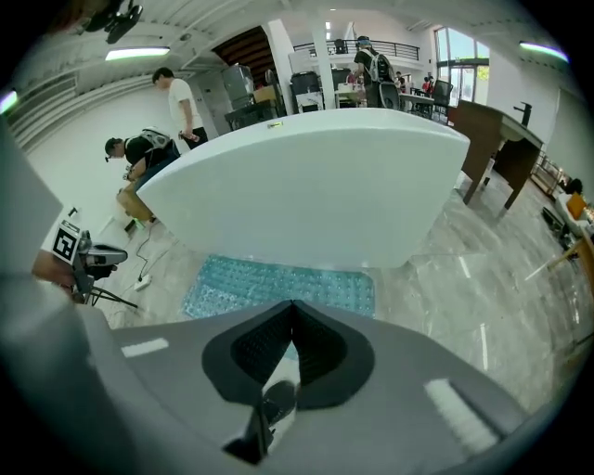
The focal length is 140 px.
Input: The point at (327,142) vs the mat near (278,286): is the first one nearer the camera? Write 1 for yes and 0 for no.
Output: 1
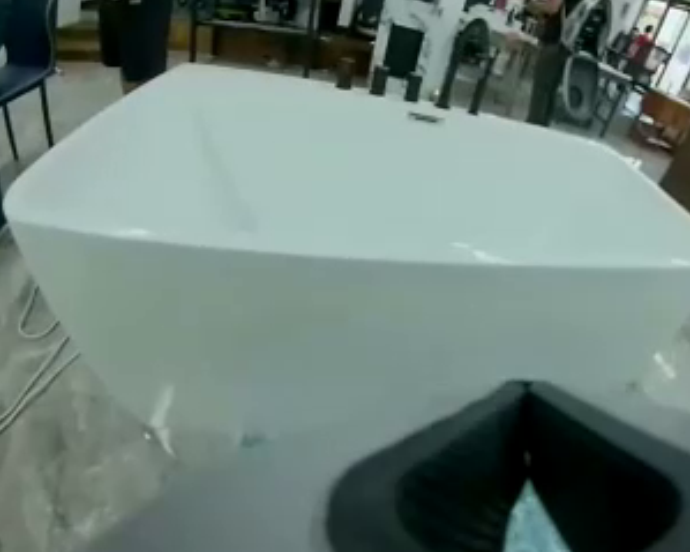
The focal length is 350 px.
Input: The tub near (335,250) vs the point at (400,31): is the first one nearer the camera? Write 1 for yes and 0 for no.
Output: 1
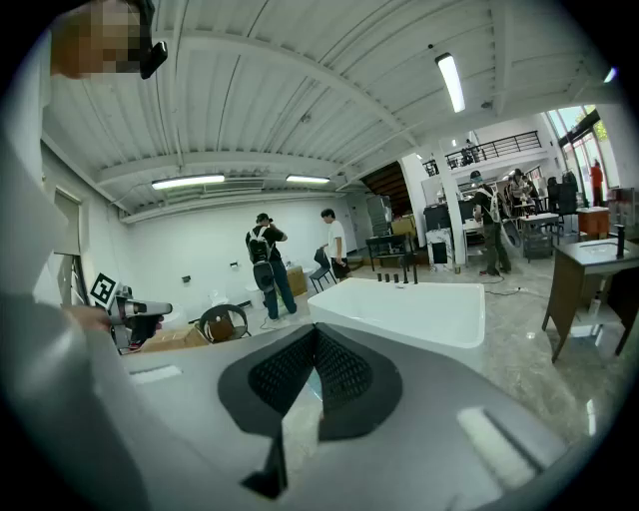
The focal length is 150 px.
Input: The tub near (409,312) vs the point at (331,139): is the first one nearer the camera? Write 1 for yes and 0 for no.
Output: 1
